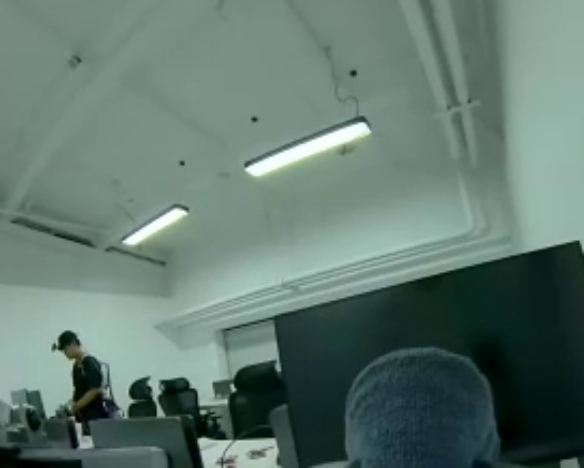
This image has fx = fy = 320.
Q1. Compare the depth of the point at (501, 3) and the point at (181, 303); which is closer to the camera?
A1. The closer one is the point at (501, 3).

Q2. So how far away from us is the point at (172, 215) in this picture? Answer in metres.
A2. Around 3.75 meters.

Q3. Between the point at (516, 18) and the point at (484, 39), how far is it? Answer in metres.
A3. 1.13 meters or so.

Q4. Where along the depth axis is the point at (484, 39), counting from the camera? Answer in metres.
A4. Around 2.14 meters.

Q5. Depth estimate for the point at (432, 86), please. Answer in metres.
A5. Maybe 2.19 meters.

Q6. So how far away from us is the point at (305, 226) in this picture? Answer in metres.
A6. Roughly 4.23 meters.

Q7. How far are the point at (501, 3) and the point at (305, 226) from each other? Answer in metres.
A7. Roughly 3.21 meters in a straight line.

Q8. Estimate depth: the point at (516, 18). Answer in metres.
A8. That's 1.21 meters.

